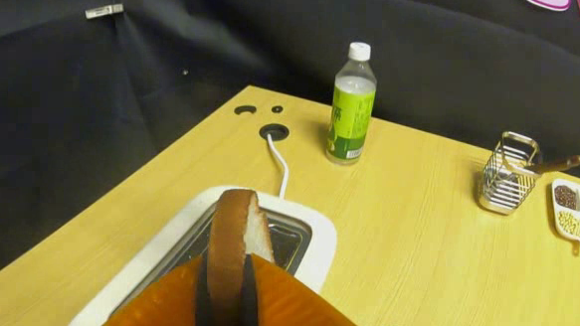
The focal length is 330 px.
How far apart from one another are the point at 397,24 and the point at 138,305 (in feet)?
2.061

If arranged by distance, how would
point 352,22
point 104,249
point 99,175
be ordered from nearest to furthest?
point 104,249
point 352,22
point 99,175

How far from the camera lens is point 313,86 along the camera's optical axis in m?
0.721

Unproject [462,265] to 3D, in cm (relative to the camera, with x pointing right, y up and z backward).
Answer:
(23.8, -16.3, -37.8)

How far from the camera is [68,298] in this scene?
0.310 metres

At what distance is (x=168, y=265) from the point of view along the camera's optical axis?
0.195 meters

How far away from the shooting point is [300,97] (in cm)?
75.7

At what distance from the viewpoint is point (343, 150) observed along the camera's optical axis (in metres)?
0.529

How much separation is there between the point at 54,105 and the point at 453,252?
0.830 meters

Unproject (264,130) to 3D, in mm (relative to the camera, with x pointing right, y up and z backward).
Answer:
(-49, 71, -627)

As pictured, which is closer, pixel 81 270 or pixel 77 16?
pixel 81 270

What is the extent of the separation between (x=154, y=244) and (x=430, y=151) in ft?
1.712

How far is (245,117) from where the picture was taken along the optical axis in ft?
2.181

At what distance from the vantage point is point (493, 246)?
0.397 meters

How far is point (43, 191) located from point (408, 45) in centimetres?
90.1

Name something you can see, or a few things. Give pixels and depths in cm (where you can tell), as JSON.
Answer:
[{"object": "white cord", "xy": [285, 184]}, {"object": "wooden table", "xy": [412, 236], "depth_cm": 42.6}, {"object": "clear bottle", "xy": [351, 105]}, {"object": "wire basket", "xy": [506, 174]}, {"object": "white toaster", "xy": [304, 227], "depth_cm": 22.9}]

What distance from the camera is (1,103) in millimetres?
465

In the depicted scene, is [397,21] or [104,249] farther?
[397,21]
